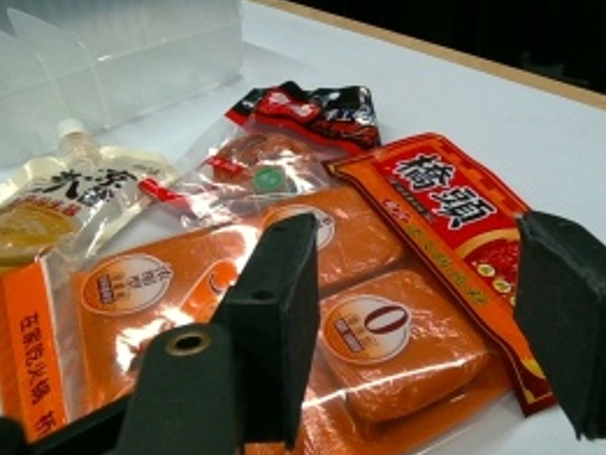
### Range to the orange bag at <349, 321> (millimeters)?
I'd say 205 mm.

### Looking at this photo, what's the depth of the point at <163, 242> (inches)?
Looks like 9.8 in.

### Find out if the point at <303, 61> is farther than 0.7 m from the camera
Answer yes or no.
no

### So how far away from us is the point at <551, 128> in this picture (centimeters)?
About 35.8 cm from the camera.

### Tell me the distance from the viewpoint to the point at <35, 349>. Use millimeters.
Approximately 220 mm.

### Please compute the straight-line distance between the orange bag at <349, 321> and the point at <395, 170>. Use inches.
That's roughly 5.0 in.

